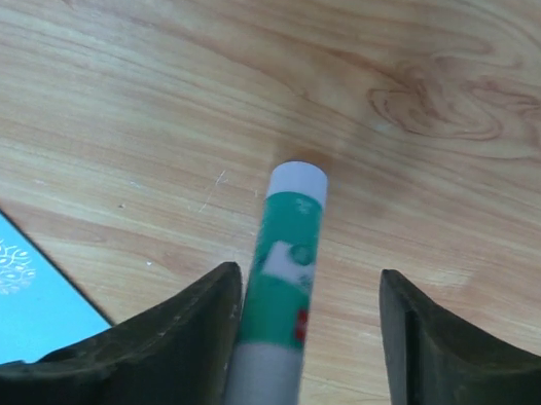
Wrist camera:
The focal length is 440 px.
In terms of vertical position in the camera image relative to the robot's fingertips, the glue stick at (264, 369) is further down.
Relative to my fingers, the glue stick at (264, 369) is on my left.
